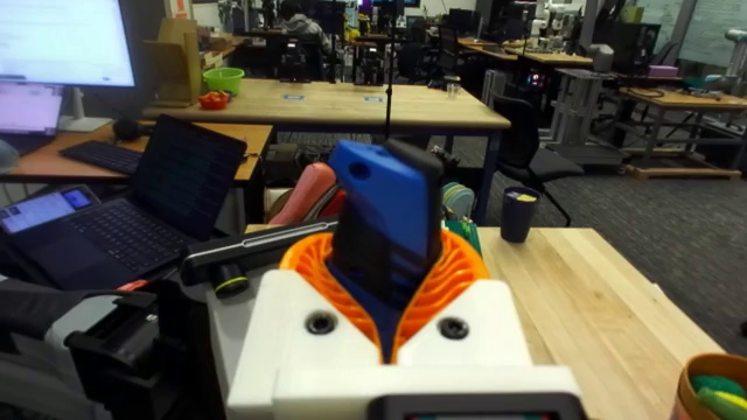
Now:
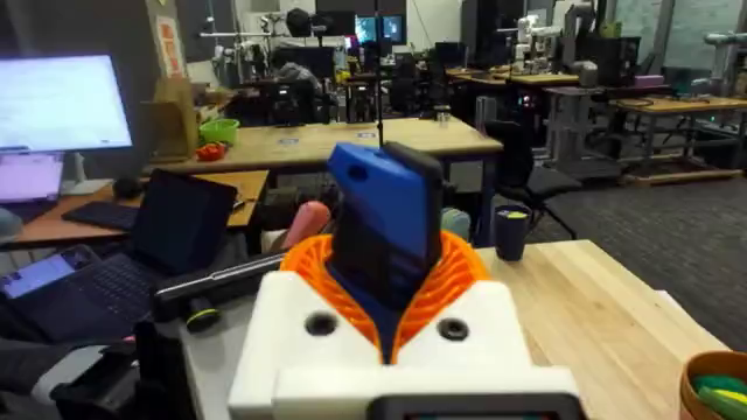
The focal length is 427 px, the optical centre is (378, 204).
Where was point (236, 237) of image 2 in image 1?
[235, 189]
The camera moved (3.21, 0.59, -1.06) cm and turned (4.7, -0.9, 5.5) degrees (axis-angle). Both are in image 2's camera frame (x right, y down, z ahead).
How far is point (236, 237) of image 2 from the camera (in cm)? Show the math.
In image 1: (235, 189)
Lens distortion: small
With the camera's turn undone = (235, 189) rotated by (-4.7, 0.9, -5.5) degrees = (243, 237)
Parallax in x = 243 − 236 = 7 px, too small to triangulate
Estimated depth ≈ 127.7 cm
